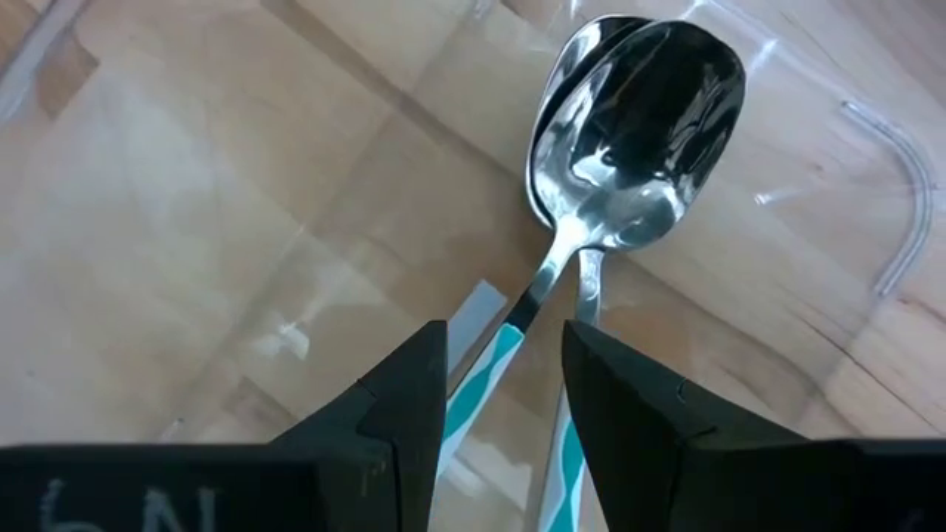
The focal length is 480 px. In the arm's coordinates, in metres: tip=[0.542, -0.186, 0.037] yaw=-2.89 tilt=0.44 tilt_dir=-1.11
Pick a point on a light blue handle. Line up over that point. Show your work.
Light blue handle: pixel (478, 384)
Where the gripper would land: (517, 336)
Offset right in the image ≈ -0.011 m
Offset up in the image ≈ -0.013 m
Image right, in the arm's axes = (cos(yaw), sin(yaw)) = (cos(-2.89), sin(-2.89)) = (-0.969, -0.249)
Image up, in the arm's axes = (-sin(yaw), cos(yaw)) = (0.249, -0.969)
Move = offset right × image right + offset up × image up = -0.011 × (-0.969, -0.249) + (-0.013) × (0.249, -0.969) = (0.007, 0.015) m
New position = tip + move = (0.542, -0.186) + (0.007, 0.015) = (0.549, -0.171) m
Length of the move = √(0.007² + 0.015²) = 0.017 m
Lined up before moving (within 0.02 m)? 0.017 < 0.02, so yes
